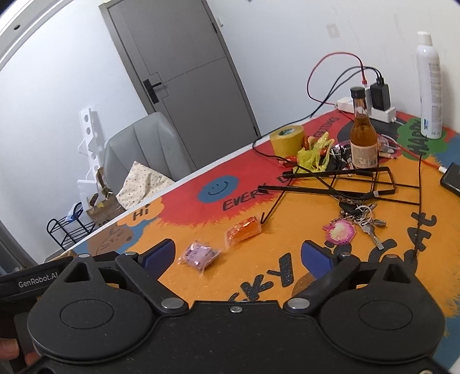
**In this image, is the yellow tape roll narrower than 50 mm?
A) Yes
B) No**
B)

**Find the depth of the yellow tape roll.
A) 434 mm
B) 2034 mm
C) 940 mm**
A)

